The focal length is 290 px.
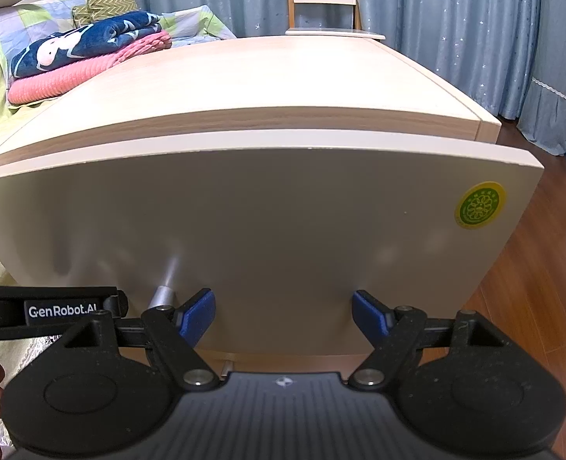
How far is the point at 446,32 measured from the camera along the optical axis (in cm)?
116.1

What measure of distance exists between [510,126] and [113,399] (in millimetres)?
2050

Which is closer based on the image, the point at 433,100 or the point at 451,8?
the point at 433,100

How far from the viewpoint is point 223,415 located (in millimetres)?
45

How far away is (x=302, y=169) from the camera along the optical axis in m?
0.09

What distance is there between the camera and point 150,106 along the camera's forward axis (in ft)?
0.42

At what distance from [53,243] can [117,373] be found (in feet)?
0.37

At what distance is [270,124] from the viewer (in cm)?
11.9

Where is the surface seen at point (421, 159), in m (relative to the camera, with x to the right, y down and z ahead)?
(0.047, -0.024, 0.088)

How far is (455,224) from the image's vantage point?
10.6 centimetres

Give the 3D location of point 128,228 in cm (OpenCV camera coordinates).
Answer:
(-6.6, 0.0, 11.1)

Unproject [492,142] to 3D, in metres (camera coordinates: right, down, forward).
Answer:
(0.128, -0.052, 0.136)

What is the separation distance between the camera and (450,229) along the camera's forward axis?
0.11 m

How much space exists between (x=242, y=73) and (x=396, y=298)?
0.16 metres

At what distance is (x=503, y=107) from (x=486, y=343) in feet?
6.67

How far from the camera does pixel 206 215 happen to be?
4.18 inches

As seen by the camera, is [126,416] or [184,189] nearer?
[126,416]

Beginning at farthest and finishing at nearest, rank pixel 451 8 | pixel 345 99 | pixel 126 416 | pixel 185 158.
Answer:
pixel 451 8, pixel 345 99, pixel 185 158, pixel 126 416

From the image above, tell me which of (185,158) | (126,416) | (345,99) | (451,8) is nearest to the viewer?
(126,416)

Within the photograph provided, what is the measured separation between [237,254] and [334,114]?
7.2cm

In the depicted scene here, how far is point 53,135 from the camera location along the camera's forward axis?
11.9 cm

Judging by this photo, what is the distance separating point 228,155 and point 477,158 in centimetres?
8.8

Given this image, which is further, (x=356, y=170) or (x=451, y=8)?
(x=451, y=8)
